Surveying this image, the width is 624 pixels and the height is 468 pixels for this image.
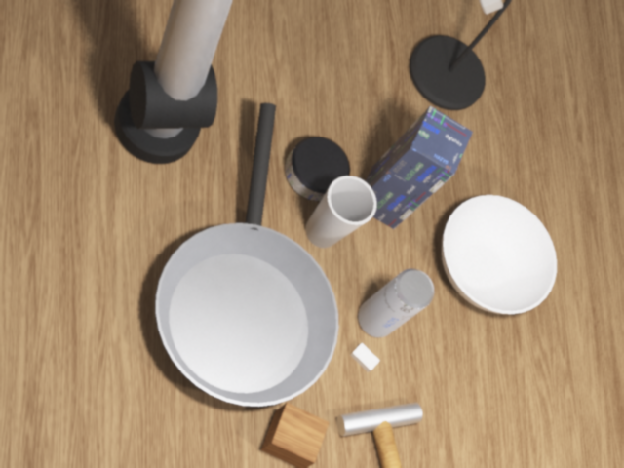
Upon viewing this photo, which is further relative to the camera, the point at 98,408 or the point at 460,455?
the point at 460,455

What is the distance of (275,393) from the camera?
1676mm

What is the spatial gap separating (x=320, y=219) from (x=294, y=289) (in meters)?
0.099

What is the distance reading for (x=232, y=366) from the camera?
169.1 centimetres

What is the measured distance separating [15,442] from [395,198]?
1.914 ft

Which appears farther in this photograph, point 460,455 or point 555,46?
point 555,46

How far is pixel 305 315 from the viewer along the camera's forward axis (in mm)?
1752

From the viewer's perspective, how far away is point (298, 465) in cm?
166.7

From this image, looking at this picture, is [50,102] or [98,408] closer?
[98,408]

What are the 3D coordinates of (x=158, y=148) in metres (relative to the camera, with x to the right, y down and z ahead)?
(-0.198, -0.110, 1.730)

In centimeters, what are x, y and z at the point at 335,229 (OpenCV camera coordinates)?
(3.1, -0.6, 172.6)

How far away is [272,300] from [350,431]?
0.647ft

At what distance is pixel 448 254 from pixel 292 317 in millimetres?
249

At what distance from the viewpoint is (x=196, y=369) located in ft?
5.490

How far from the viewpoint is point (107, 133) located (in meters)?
1.753

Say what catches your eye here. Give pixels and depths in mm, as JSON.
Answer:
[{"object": "box", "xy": [416, 166], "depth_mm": 1698}]

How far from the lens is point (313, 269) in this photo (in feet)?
5.710

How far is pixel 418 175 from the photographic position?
171.3 centimetres
